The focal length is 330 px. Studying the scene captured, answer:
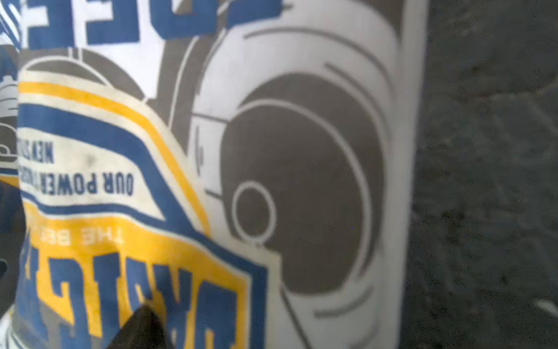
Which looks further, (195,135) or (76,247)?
(76,247)

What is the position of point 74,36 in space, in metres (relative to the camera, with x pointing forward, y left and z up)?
(0.077, 0.053, 0.033)

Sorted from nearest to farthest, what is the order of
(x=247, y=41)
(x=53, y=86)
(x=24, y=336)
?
(x=247, y=41), (x=53, y=86), (x=24, y=336)

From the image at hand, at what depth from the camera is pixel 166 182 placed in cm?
7.6

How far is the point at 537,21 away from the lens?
0.211ft

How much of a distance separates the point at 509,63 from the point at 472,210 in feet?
0.096

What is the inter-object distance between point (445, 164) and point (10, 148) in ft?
0.590

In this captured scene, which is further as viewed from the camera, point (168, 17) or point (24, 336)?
point (24, 336)

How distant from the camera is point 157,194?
0.079 meters

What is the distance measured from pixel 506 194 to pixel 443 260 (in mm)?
19

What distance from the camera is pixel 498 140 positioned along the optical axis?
7.2 centimetres

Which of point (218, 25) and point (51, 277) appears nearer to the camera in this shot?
point (218, 25)

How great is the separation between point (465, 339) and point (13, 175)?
184 mm

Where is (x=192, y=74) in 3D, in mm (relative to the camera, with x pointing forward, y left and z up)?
(67, 19, 20)

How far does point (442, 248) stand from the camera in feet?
0.273

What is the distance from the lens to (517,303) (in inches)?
3.07

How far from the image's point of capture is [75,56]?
0.079m

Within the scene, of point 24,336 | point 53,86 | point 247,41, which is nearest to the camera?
point 247,41

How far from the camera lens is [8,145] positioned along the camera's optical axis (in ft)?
0.479

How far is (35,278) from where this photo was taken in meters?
0.105

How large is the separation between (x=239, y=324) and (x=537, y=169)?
65 millimetres

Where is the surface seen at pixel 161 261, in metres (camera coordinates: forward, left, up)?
(0.081, 0.029, -0.020)
